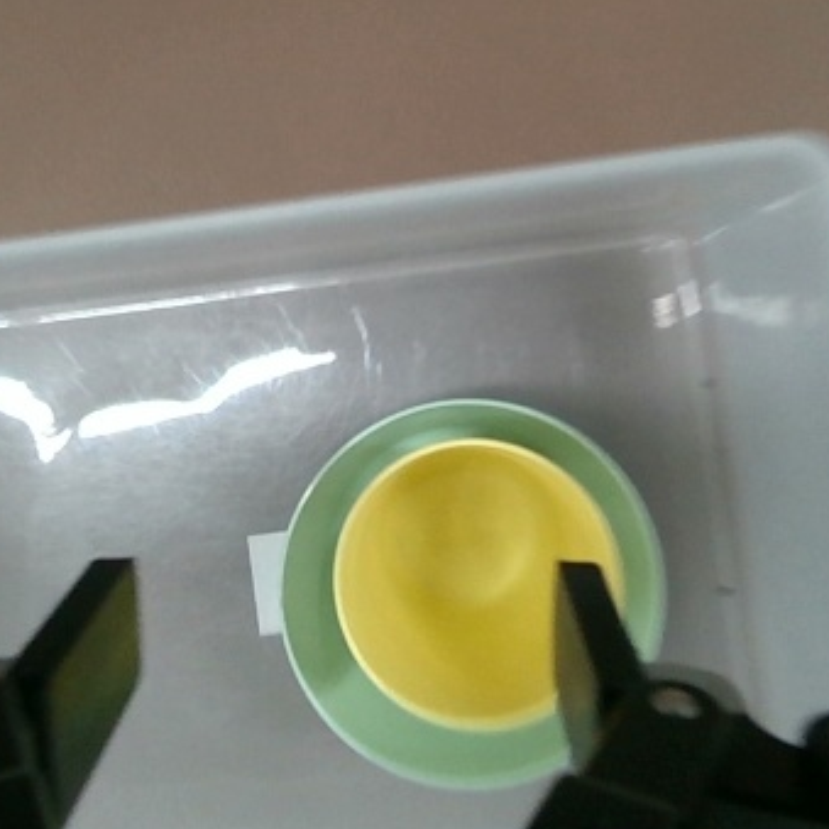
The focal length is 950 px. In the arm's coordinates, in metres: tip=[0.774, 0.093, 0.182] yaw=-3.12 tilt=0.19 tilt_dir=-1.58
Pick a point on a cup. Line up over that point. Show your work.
Cup: at (458, 575)
Going straight down, the gripper lands at: (372, 516)
Gap right in the picture ≈ 0.029 m
Gap up in the picture ≈ -0.026 m
Picture right, in the arm's axes = (cos(yaw), sin(yaw)) = (cos(-3.12), sin(-3.12)) = (-1.000, -0.022)
Picture up, in the arm's axes = (-sin(yaw), cos(yaw)) = (0.022, -1.000)
Move = gap right × picture right + gap up × picture up = 0.029 × (-1.000, -0.022) + (-0.026) × (0.022, -1.000) = (-0.030, 0.025) m
New position = tip + move = (0.774, 0.093) + (-0.030, 0.025) = (0.744, 0.118) m
Length of the move = √((-0.030)² + 0.025²) = 0.039 m
Lined up to begin with (within 0.02 m)? 0.039 ≥ 0.02, so no
